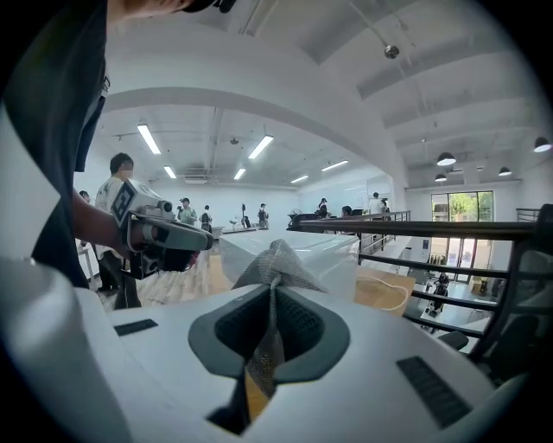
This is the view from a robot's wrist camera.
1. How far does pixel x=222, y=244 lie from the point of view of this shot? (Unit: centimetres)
48.4 centimetres.
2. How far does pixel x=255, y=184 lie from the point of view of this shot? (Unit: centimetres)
565.7 centimetres.
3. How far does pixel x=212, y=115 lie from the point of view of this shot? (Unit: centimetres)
226.9 centimetres.
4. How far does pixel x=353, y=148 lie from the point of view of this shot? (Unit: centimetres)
188.8 centimetres.
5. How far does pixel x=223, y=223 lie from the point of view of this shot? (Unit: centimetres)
519.0 centimetres.
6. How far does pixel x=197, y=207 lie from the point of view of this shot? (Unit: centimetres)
495.4 centimetres.
